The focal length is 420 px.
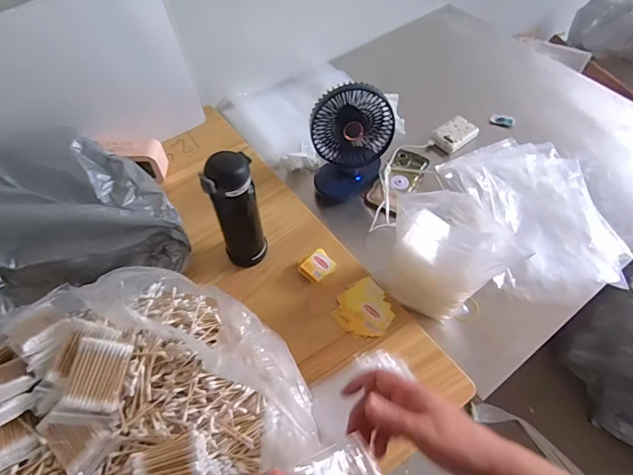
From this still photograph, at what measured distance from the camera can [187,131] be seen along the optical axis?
0.865 m

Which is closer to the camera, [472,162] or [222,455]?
[222,455]

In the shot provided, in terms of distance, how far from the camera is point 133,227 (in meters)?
0.609

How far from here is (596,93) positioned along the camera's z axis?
1.058m

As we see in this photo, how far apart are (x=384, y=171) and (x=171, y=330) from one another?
0.530 metres

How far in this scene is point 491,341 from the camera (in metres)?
0.719

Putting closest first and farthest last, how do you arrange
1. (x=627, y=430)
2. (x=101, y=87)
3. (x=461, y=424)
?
(x=461, y=424)
(x=101, y=87)
(x=627, y=430)

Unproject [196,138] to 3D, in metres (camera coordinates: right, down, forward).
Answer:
(-0.247, -0.203, 0.856)

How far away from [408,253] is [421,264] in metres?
0.023

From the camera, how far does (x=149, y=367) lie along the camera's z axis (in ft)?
1.561

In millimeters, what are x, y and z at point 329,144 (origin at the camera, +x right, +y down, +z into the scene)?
(23, -172, 777)

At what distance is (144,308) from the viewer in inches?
21.04

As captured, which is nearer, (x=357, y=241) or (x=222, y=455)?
(x=222, y=455)

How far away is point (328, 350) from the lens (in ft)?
2.026

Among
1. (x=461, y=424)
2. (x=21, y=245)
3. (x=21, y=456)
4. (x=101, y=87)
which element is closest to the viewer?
(x=461, y=424)

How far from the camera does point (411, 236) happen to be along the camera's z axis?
0.541 meters

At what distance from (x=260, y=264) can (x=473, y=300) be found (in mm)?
363

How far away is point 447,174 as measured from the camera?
0.836 metres

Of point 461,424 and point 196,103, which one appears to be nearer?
point 461,424

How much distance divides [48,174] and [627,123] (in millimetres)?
1244

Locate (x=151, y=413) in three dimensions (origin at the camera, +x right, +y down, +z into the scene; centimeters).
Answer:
(-18.5, 19.7, 45.8)

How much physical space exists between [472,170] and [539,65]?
521mm

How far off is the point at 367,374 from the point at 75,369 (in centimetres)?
31.6
